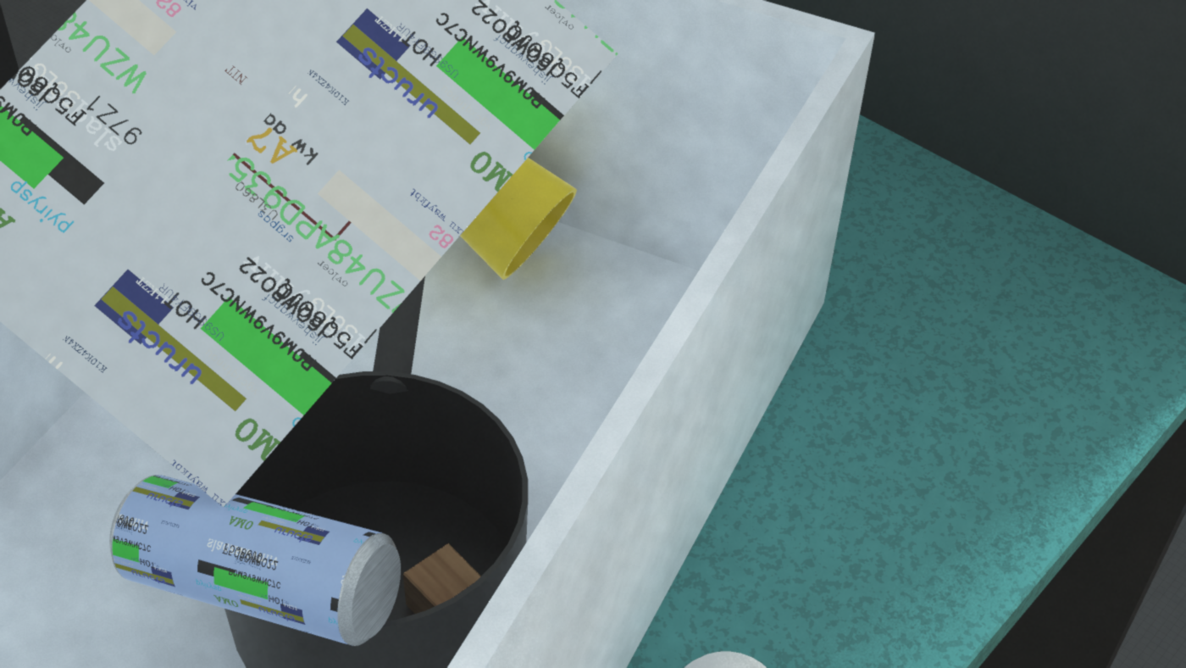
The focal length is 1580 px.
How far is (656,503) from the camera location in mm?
796

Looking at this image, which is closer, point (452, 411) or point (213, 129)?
point (213, 129)

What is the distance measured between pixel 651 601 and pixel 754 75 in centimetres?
32.1

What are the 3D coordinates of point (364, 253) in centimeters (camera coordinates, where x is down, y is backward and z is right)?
(-3.9, -77.0, -11.1)

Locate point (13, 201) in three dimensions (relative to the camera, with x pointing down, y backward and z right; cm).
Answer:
(-6.3, -74.8, -27.4)

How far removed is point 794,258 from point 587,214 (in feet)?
0.72

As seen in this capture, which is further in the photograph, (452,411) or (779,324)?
(779,324)

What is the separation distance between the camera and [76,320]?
2.448ft

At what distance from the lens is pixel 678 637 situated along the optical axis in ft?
2.90

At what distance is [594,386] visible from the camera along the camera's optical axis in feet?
3.31

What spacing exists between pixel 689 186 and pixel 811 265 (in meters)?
0.11

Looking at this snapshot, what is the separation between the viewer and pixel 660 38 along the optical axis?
96.7 centimetres

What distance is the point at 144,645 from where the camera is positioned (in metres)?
0.87

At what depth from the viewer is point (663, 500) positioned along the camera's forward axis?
2.661ft

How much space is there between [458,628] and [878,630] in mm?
247

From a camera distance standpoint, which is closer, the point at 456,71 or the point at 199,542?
the point at 199,542

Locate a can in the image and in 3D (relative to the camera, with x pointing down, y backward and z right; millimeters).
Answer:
(257, 559), at (103, -726, -154)

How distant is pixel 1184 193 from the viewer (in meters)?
1.05
